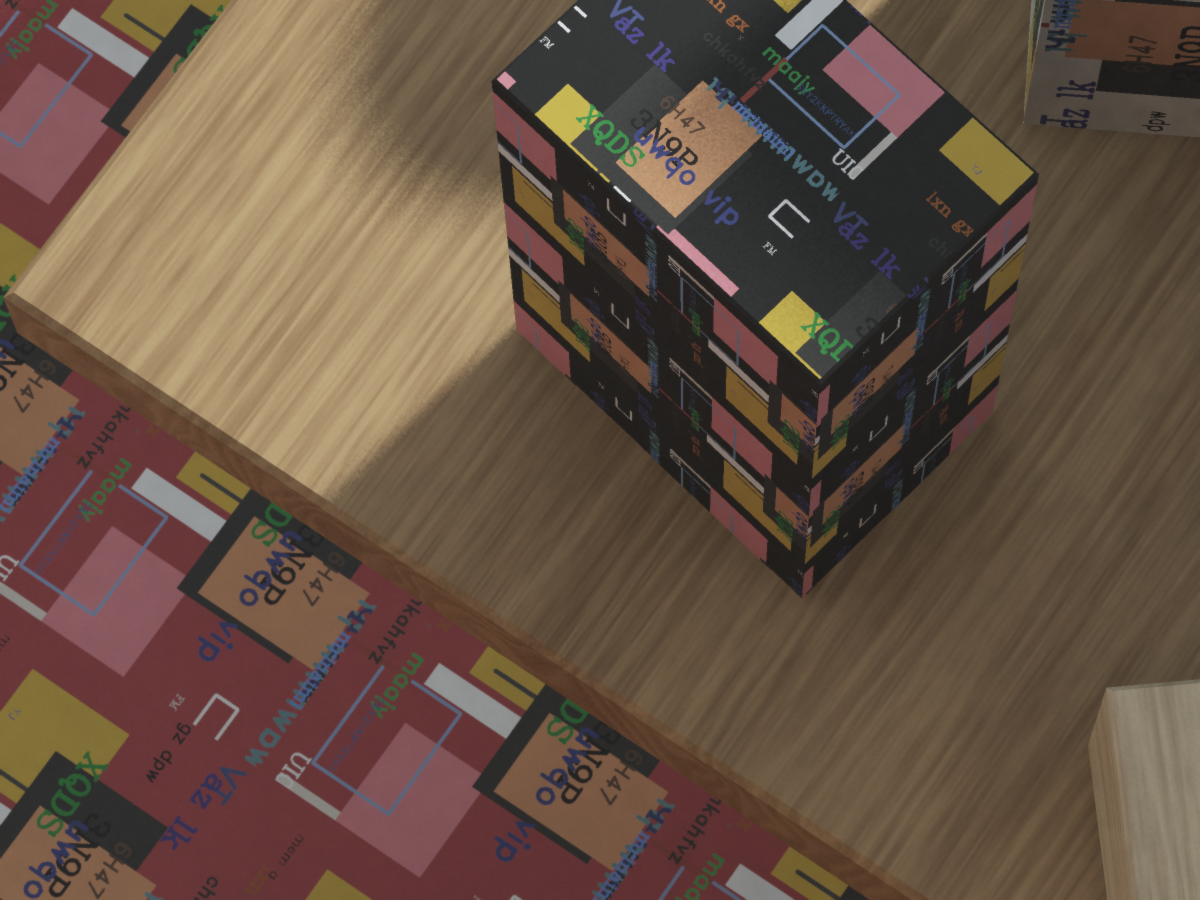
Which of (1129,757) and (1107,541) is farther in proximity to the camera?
(1107,541)

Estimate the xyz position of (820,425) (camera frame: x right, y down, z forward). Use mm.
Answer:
(46, -5, 1001)

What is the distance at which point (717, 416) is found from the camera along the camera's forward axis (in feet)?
3.464

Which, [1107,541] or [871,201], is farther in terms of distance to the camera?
[1107,541]

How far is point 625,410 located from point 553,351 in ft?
0.082

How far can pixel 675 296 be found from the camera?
1009 mm

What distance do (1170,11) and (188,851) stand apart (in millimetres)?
999

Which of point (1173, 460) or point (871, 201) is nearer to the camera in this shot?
point (871, 201)

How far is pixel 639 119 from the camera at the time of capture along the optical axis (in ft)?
3.251

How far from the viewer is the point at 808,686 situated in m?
1.116

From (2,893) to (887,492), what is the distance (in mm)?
959

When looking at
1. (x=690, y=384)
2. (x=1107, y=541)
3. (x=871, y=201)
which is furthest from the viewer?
(x=1107, y=541)

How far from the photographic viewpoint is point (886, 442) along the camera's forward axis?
1.065 metres

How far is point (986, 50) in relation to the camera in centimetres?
116.4

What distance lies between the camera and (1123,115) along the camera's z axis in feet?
3.760

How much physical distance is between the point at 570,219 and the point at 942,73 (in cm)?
16.5

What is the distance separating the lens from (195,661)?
79.75 inches

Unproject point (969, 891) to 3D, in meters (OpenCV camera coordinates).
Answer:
(0.084, 0.101, 1.100)

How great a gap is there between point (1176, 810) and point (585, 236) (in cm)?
18.0

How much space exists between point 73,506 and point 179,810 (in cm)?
14.1

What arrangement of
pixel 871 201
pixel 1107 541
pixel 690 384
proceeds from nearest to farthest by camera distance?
pixel 871 201 → pixel 690 384 → pixel 1107 541

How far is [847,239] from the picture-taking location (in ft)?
3.222

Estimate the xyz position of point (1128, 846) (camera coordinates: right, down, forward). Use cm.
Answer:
(11.5, 8.6, 104.9)
